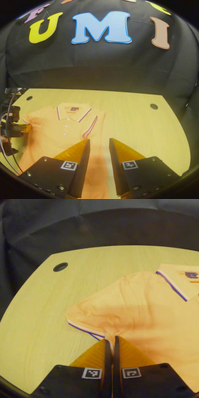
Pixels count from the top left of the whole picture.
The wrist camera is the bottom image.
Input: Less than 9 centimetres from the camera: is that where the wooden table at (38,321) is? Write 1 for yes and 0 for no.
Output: 0
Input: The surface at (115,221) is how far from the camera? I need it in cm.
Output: 32.5 centimetres
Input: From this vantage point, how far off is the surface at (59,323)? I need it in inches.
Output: 7.8 inches
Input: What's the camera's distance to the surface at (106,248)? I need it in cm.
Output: 39.3 centimetres
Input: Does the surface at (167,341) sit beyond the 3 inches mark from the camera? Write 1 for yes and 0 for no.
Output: 1
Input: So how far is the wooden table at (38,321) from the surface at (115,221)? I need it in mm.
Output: 474 millimetres
